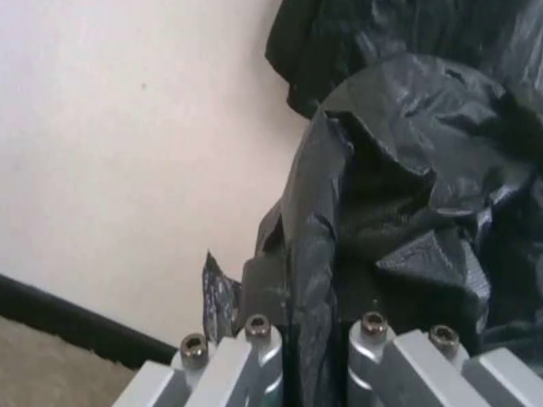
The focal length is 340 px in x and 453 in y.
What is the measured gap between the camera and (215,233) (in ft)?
1.48

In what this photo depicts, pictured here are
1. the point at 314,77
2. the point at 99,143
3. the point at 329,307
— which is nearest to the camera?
the point at 329,307

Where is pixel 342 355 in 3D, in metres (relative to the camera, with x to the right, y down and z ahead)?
(0.021, 0.035, 0.099)

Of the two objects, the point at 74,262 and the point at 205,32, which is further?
the point at 74,262

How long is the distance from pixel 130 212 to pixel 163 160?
7.6cm

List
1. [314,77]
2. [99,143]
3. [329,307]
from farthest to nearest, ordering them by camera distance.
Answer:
[99,143]
[314,77]
[329,307]

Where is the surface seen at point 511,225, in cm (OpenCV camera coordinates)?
(9.7, 0.7, 13.2)

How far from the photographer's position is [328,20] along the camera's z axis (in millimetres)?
311

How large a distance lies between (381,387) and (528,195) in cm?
9.0

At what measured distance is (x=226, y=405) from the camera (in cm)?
7.2

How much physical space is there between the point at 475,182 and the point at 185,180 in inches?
13.56

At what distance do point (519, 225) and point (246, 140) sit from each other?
0.30 meters

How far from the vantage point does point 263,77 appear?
0.37 metres

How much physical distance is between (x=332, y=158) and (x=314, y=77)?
0.23m

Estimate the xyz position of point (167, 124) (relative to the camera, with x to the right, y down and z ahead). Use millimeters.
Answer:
(-119, -68, 389)

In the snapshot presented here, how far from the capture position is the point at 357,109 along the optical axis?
12.8 cm

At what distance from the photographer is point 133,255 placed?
1.513ft

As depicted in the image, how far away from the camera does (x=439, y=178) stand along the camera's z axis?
12.5cm

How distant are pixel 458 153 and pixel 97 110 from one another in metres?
0.37

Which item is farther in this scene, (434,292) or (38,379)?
(38,379)

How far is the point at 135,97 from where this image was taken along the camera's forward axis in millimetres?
375

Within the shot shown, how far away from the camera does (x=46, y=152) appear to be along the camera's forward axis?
15.62 inches

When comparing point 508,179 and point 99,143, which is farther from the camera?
point 99,143
